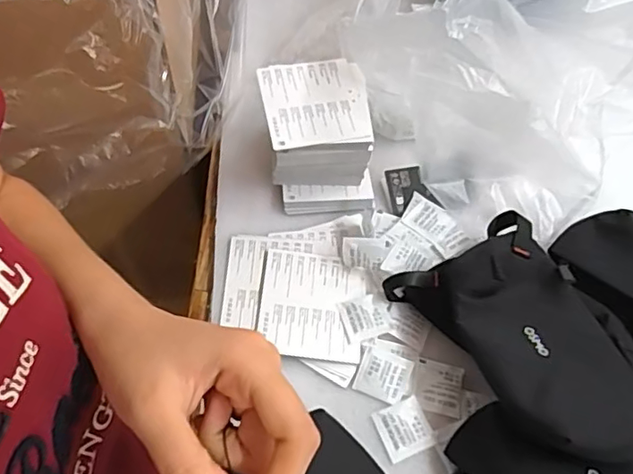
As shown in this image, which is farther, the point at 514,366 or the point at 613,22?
the point at 613,22

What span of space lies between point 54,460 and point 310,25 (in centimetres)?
53.9

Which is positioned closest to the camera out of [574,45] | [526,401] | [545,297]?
[526,401]

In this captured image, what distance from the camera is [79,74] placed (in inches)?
18.72

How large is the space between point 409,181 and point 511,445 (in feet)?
0.852

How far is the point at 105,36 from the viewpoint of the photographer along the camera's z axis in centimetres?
45.4

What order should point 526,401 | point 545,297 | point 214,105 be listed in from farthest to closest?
point 214,105 > point 545,297 > point 526,401

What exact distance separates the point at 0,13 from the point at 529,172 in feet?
1.626

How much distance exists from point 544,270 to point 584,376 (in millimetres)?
95

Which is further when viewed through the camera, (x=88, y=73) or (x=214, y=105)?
(x=214, y=105)

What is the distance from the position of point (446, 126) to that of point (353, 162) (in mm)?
91

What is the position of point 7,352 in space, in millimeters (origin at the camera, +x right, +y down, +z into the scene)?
(-127, 47, 223)

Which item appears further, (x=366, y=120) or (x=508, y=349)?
(x=366, y=120)

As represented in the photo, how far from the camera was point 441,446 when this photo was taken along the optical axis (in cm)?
45.1

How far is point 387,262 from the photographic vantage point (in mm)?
503

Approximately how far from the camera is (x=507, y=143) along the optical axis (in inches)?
20.47

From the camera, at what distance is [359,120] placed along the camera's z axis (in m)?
0.502

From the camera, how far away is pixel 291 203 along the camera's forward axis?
1.795 feet

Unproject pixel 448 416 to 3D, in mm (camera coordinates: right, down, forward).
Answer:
(106, 145, 463)

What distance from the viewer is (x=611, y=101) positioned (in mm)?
560

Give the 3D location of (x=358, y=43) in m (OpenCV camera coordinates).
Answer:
(0.040, -0.188, 0.528)

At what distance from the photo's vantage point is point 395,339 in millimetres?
491

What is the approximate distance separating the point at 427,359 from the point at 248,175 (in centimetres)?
25.3
